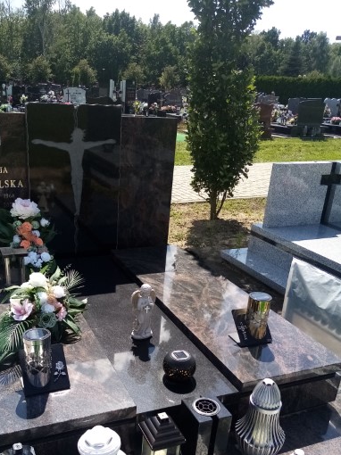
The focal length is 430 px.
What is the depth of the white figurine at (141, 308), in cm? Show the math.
Edges: (143, 283), (143, 340)
Actual span ≈ 27.2 cm
Span in pixels = 340 - 283 = 57 px
Depth = focal length · actual span / span in pixels = 430 · 27.2 / 57 = 205.2 cm
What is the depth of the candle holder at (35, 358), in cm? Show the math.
Edges: (36, 328), (38, 388)
Actual span ≈ 25.2 cm
Span in pixels = √((38 - 36)² + (388 - 328)²) = 60 px
Depth = focal length · actual span / span in pixels = 430 · 25.2 / 60 = 180.6 cm
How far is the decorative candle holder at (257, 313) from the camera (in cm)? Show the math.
Edges: (261, 292), (254, 339)
Actual span ≈ 22.4 cm
Span in pixels = √((261 - 254)² + (339 - 292)²) = 48 px
Depth = focal length · actual span / span in pixels = 430 · 22.4 / 48 = 200.7 cm
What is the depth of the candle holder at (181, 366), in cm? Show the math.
Edges: (162, 365), (196, 365)
Actual span ≈ 14.0 cm
Span in pixels = 196 - 162 = 34 px
Depth = focal length · actual span / span in pixels = 430 · 14.0 / 34 = 177.1 cm
